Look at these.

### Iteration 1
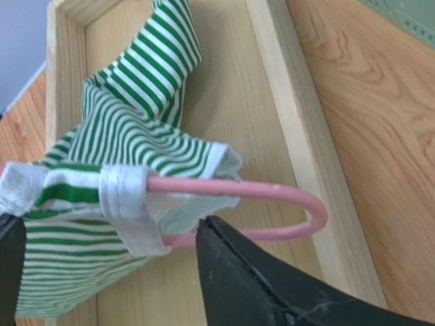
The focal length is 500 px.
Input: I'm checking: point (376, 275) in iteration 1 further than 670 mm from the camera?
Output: no
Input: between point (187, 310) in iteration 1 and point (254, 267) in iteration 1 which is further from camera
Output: point (187, 310) in iteration 1

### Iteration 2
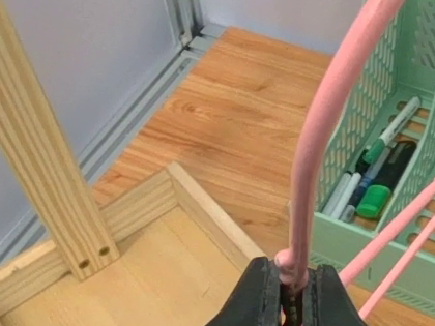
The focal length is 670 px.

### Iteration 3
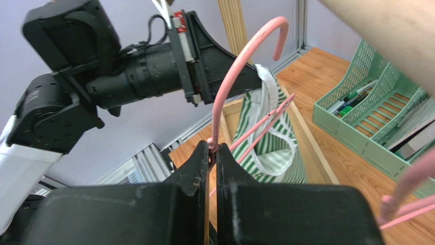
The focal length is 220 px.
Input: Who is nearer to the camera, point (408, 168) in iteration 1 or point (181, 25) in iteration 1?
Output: point (408, 168) in iteration 1
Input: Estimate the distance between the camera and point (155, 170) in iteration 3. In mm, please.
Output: 737
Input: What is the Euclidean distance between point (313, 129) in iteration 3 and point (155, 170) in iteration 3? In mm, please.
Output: 525
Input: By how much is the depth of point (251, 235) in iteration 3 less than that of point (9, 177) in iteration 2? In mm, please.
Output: 721
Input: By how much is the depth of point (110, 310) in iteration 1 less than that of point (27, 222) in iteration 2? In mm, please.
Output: 382
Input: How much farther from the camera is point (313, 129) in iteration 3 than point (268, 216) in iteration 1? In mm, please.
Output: 299
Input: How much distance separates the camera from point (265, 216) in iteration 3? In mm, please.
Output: 31
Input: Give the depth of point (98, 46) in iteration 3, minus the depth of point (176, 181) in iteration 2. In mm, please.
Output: -471
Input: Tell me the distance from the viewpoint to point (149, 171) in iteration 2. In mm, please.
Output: 753
